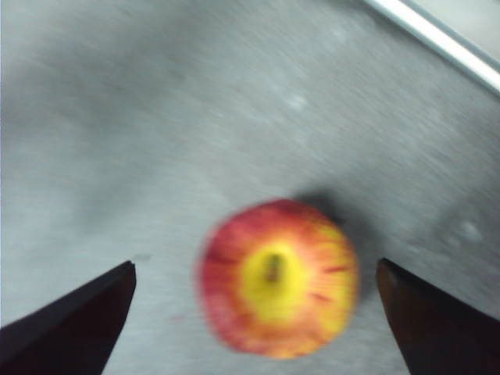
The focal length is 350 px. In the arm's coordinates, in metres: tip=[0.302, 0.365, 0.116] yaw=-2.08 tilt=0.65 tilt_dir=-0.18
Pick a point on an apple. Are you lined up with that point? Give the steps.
Apple: at (276, 277)
Spot straight below the gripper: (270, 271)
Offset right in the picture: about 0.002 m
Offset up in the picture: about -0.002 m
Picture right, in the arm's axes = (cos(yaw), sin(yaw)) = (cos(-2.08), sin(-2.08)) = (-0.487, -0.873)
Picture up, in the arm's axes = (-sin(yaw), cos(yaw)) = (0.873, -0.487)
Move = offset right * picture right + offset up * picture up = 0.002 * (-0.487, -0.873) + (-0.002) * (0.873, -0.487) = (-0.003, -0.001) m
Goal = tip + move = (0.302, 0.365) + (-0.003, -0.001) = (0.299, 0.364) m
Length of the move = sqrt((-0.003)^2 + (-0.001)^2) = 0.003 m
Lined up (within 0.02 m)? 0.003 < 0.02, so yes
